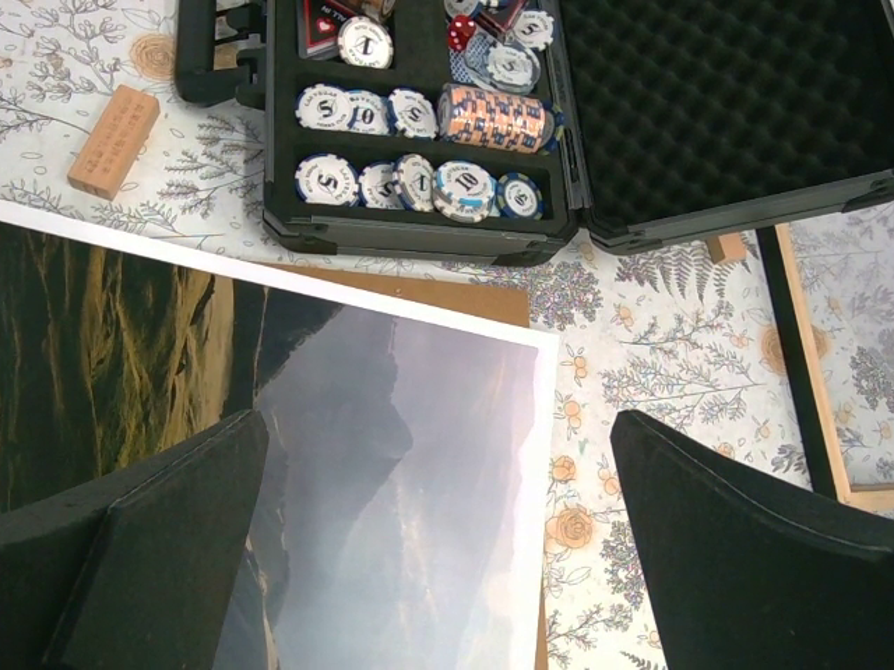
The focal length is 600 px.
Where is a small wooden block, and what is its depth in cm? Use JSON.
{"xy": [101, 168], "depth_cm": 36.5}
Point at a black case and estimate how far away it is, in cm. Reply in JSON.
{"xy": [742, 103], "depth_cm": 40.6}
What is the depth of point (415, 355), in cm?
40.2
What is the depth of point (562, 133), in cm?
42.1
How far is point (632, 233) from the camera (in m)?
0.405
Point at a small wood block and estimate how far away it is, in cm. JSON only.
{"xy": [725, 250], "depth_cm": 50.7}
